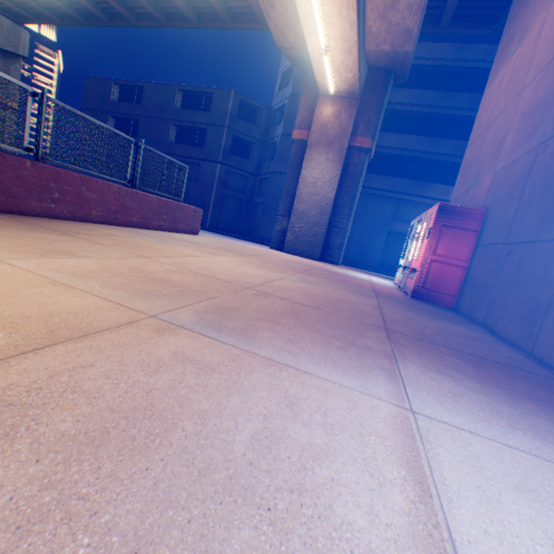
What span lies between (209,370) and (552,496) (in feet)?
4.42

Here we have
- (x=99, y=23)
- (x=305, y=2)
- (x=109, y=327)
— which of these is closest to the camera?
(x=109, y=327)

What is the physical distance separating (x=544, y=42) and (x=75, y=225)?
29.2 feet

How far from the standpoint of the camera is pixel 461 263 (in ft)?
18.3

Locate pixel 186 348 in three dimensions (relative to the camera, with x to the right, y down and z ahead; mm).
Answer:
(-461, 364, 1413)

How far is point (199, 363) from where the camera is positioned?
1.29 metres

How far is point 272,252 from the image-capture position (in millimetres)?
10164

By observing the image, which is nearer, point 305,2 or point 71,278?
point 71,278

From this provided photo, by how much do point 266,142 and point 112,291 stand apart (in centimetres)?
2628

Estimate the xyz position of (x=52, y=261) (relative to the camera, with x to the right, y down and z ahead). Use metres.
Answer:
(-1.94, -0.13, 2.40)

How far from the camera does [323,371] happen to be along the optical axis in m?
1.51

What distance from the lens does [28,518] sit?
1.83 feet

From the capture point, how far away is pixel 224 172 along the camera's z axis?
24.6 meters

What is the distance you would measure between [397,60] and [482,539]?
1184 centimetres

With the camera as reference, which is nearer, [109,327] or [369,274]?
[109,327]

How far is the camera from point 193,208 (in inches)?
360

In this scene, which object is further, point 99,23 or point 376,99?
point 99,23

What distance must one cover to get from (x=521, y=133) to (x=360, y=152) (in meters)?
6.38

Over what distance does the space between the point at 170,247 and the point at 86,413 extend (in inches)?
180

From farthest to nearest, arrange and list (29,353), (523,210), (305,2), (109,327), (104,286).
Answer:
(305,2) → (523,210) → (104,286) → (109,327) → (29,353)

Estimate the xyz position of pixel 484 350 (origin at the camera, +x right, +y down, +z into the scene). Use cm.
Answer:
(212, 75, 284)

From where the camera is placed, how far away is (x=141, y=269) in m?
2.86

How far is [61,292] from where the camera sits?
1768 millimetres
